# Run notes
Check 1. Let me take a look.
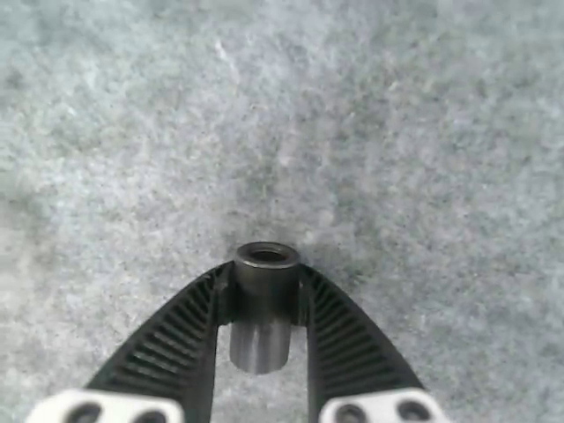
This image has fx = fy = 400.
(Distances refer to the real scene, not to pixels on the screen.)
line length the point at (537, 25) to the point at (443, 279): 7.7 cm.
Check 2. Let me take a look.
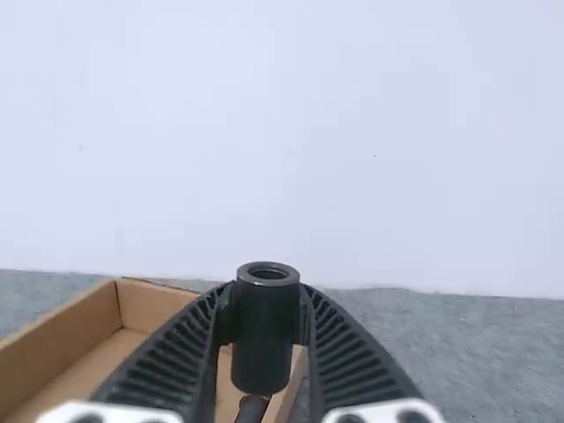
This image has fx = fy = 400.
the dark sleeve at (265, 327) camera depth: 11.2 cm.
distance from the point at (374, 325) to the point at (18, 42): 36.3 cm.
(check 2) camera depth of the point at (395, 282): 38.3 cm.
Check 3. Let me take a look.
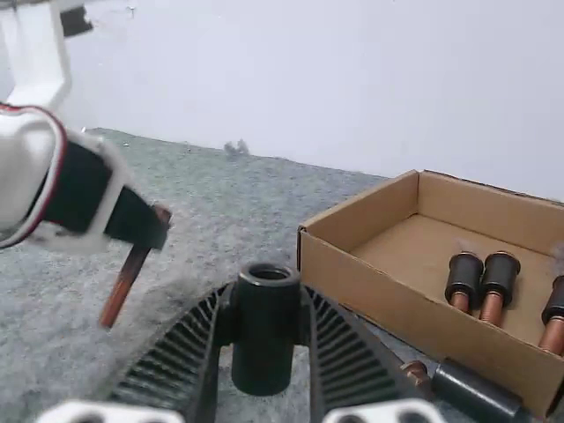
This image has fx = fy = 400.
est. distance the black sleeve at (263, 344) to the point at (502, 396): 12.5 cm.
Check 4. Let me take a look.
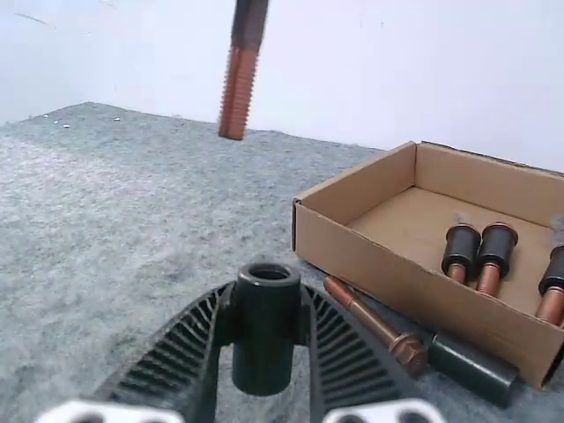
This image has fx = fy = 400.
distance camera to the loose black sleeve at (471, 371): 17.5 cm.
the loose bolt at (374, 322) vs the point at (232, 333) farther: The loose bolt at (374, 322).
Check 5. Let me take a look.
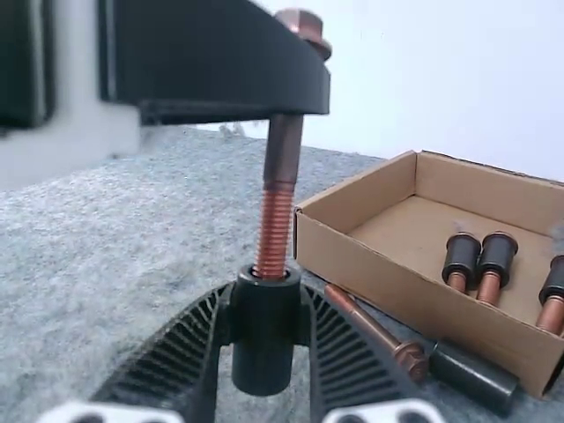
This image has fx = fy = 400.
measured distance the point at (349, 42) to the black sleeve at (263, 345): 36.6 cm.
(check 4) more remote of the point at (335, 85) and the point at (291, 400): The point at (335, 85).
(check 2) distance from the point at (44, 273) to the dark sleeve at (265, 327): 34.5 cm.
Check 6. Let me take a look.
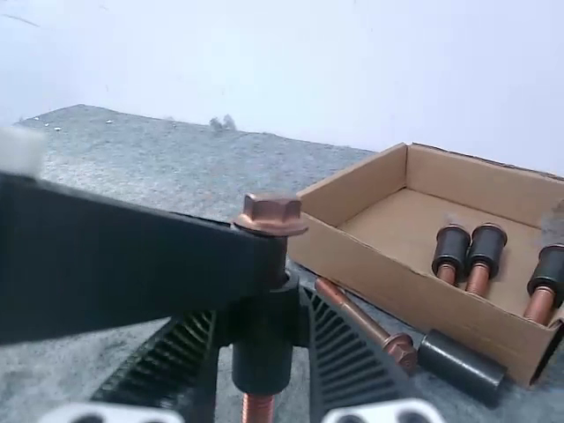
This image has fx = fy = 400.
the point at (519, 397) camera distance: 17.2 cm.
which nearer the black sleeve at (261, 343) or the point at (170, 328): The point at (170, 328).
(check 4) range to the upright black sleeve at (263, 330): 11.3 cm.
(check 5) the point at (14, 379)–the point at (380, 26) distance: 39.3 cm.
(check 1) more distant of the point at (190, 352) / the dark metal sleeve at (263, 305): The dark metal sleeve at (263, 305).
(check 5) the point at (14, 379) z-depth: 19.2 cm.
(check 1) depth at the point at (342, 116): 11.5 cm.
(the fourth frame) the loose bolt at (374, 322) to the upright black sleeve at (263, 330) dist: 10.3 cm.
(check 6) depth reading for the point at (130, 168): 40.5 cm.
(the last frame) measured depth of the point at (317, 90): 43.8 cm.
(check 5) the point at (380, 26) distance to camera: 38.6 cm.
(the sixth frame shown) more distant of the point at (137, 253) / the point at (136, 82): The point at (136, 82).
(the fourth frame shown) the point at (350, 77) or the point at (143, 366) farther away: The point at (350, 77).
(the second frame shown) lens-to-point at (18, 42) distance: 31.4 cm.
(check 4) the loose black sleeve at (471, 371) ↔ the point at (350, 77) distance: 32.4 cm.
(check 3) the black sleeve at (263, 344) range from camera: 11.3 cm.
